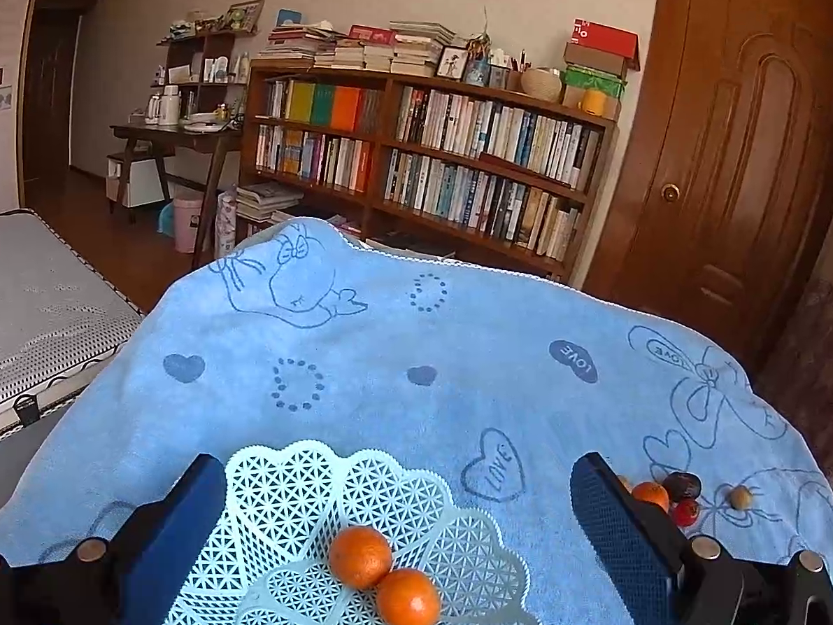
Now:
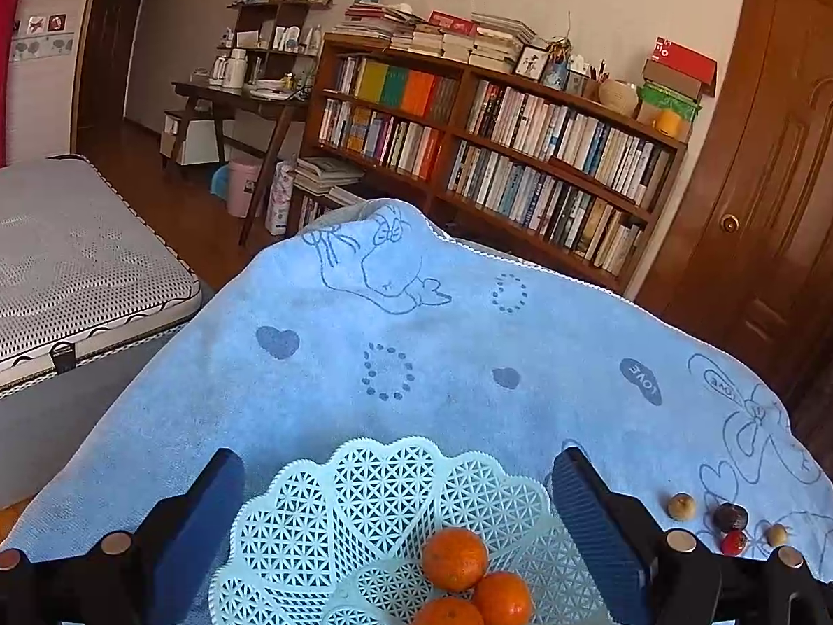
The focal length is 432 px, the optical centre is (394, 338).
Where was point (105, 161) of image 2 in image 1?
[52, 212]
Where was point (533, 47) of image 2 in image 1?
[452, 47]
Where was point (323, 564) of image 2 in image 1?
[233, 568]
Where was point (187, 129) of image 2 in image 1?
[129, 170]
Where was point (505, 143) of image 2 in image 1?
[435, 145]
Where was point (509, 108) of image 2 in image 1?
[435, 110]
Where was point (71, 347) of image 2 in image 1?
[33, 399]
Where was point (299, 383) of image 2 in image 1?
[205, 403]
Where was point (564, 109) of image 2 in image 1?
[489, 104]
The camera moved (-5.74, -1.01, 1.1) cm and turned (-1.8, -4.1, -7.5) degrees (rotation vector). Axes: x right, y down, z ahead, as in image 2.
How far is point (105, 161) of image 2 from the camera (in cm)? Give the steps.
Same point in image 1: (52, 212)
Lens distortion: too large to triangulate
Depth by eye ≈ 280.4 cm
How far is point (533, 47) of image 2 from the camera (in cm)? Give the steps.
Same point in image 1: (452, 47)
Lens distortion: too large to triangulate
Depth by eye ≈ 123.6 cm
